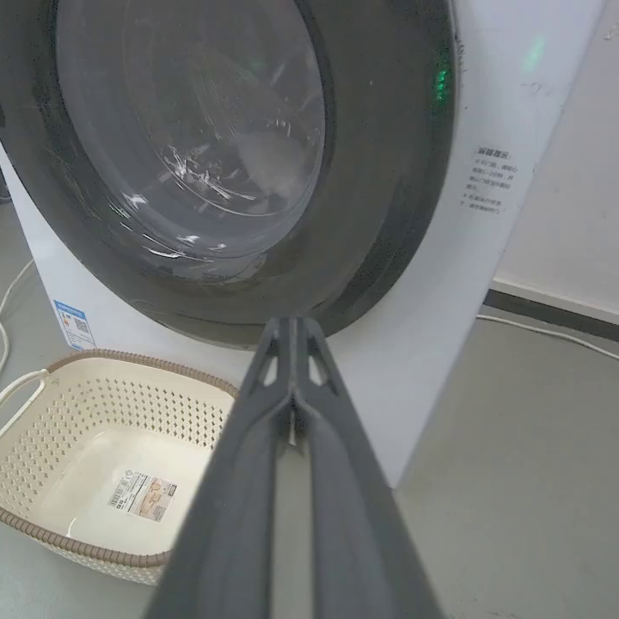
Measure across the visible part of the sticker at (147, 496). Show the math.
True size: about 8.0 cm
Opposite edges: (117, 486), (169, 504)
Size in the image = sqrt((169 - 117)^2 + (504 - 486)^2) = 55 px
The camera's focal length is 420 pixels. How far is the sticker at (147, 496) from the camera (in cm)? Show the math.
Depth = focal length * true size / size in the image = 420 * 8.0 / 55 = 61.1 cm
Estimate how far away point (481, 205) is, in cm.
31.6
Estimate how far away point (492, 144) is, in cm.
29.1
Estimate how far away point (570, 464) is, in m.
0.65
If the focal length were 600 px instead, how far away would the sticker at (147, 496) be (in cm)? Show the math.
Depth = focal length * true size / size in the image = 600 * 8.0 / 55 = 87.3 cm
